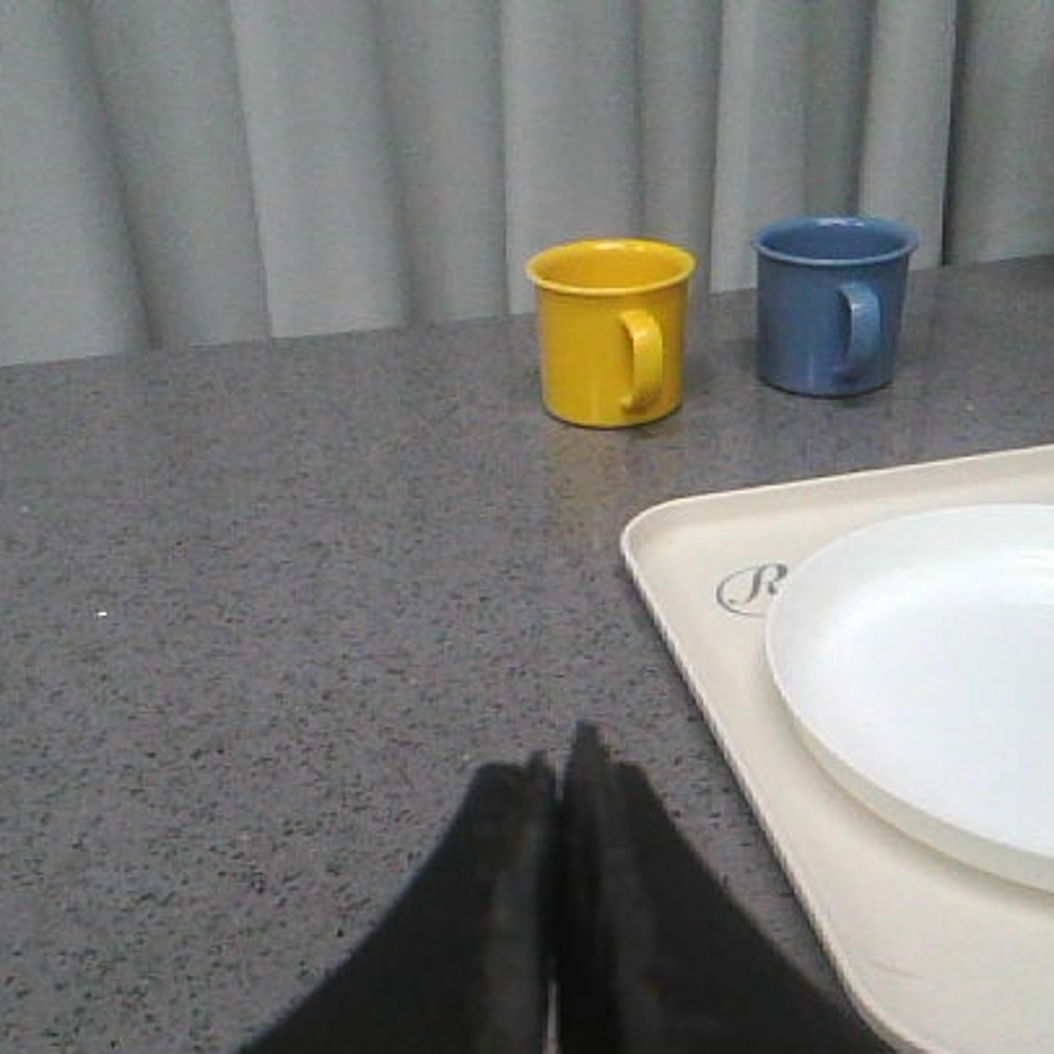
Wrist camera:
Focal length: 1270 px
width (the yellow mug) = 6.5 cm
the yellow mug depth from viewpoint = 55.0 cm
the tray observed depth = 29.5 cm
